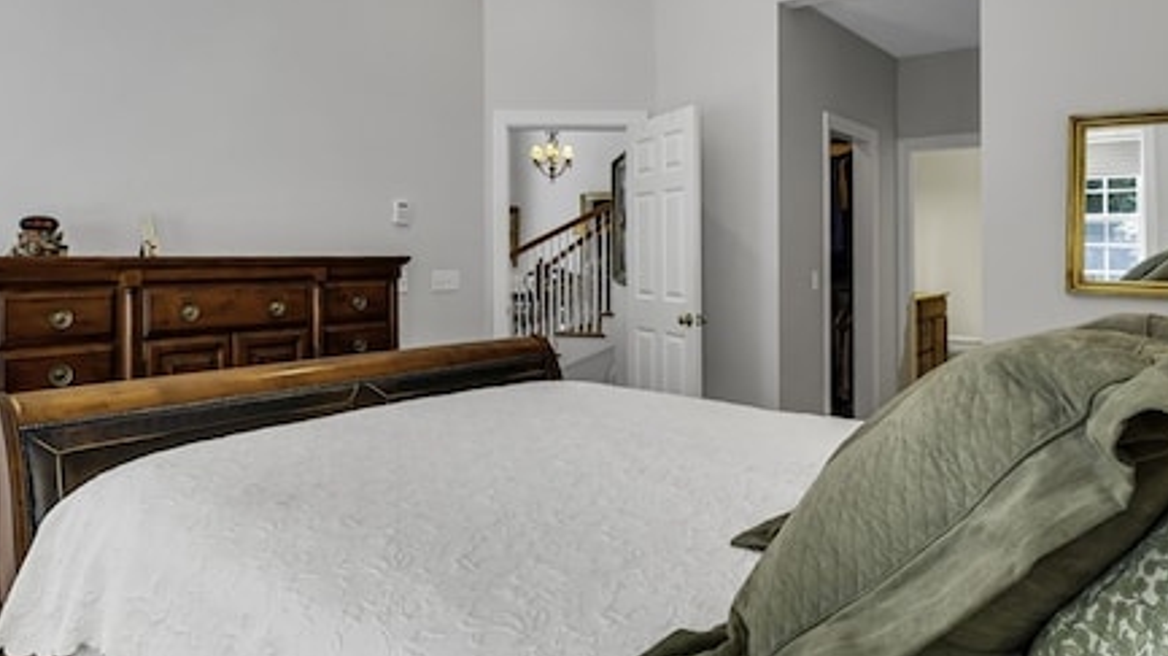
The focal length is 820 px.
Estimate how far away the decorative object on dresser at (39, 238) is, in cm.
284.0
